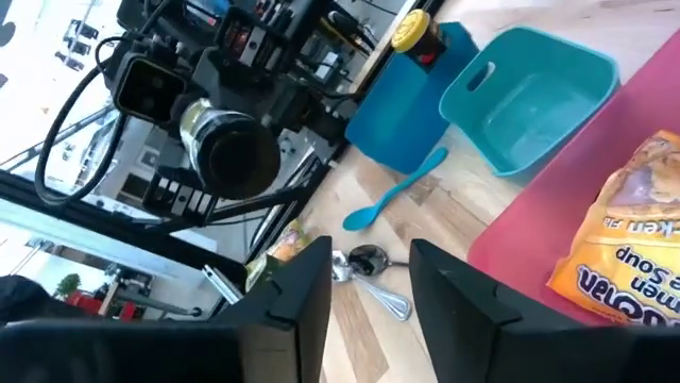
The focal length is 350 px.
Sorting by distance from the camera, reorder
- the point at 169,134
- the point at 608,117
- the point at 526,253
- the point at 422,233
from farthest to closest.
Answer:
the point at 422,233 > the point at 169,134 > the point at 526,253 > the point at 608,117

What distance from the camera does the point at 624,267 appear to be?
18.4 centimetres

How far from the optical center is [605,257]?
0.644 ft

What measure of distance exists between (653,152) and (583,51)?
0.303 ft

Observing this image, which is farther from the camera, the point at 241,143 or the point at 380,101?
the point at 380,101

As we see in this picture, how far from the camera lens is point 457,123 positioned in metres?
0.355

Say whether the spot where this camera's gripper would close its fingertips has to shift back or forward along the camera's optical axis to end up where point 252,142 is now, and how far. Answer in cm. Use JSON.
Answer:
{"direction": "forward", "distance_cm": 6.8}

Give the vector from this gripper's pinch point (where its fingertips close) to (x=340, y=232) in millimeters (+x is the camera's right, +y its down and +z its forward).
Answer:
(-10, 41, 423)

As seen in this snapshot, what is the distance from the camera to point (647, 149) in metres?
0.195

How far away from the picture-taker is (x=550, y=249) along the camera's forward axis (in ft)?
0.801

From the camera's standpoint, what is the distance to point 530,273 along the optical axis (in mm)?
249

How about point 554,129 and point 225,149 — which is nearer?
point 225,149

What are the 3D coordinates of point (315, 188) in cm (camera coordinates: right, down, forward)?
(-5.0, -0.9, 68.4)

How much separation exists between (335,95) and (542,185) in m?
0.490

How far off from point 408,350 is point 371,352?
0.176 feet

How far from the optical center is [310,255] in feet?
0.295

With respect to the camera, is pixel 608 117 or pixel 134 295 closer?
pixel 608 117

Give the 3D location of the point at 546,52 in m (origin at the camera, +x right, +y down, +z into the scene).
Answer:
(0.179, -0.122, 0.298)

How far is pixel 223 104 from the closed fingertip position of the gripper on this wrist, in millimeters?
148

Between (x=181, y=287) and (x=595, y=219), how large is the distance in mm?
4327

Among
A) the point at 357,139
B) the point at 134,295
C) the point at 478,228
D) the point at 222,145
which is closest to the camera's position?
the point at 222,145

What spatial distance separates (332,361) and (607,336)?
1.374ft

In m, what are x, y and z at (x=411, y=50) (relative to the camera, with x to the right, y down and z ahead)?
(0.081, -0.162, 0.392)

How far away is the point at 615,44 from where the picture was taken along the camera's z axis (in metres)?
0.294

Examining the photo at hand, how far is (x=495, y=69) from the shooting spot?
0.347m

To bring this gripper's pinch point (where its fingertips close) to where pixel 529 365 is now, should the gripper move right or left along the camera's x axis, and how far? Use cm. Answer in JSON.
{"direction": "right", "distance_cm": 1.7}

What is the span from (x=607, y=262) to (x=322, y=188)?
50.8 cm
